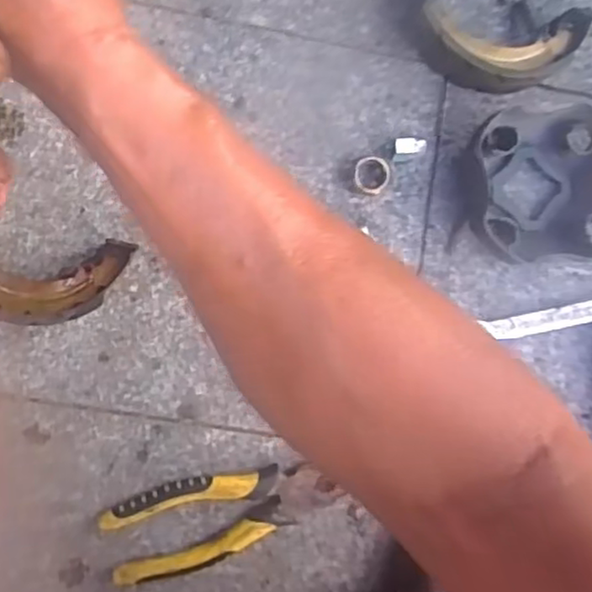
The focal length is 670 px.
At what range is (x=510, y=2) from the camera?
55.6 cm

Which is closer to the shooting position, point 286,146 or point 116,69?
point 116,69

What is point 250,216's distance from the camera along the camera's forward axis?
0.223 metres

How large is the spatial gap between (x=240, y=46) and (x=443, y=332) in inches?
13.45

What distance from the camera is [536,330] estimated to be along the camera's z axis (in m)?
0.554

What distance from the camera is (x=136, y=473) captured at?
48.5cm

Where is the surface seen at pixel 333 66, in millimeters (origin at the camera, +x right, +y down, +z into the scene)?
(26, -180, 522)

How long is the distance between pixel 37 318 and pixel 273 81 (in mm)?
251

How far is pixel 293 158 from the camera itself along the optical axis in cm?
51.2

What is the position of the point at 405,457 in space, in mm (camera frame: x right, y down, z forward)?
(33, 52, 235)

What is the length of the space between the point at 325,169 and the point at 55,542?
1.113ft

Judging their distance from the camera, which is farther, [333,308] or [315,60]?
[315,60]

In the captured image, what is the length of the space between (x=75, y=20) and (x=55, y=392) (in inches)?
13.08

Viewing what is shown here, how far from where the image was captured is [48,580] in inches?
18.48

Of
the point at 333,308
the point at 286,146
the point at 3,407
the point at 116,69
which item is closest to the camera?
the point at 116,69

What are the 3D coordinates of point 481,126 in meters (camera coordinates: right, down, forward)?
(0.137, -0.133, 0.540)

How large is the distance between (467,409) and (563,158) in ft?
1.283

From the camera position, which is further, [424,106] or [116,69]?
[424,106]

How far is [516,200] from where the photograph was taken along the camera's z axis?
1.833 feet

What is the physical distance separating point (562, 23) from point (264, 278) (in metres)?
0.435

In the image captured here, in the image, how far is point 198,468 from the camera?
1.623ft

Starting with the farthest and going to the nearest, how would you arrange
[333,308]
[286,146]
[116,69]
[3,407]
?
[286,146], [3,407], [333,308], [116,69]

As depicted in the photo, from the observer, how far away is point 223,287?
23.4 centimetres
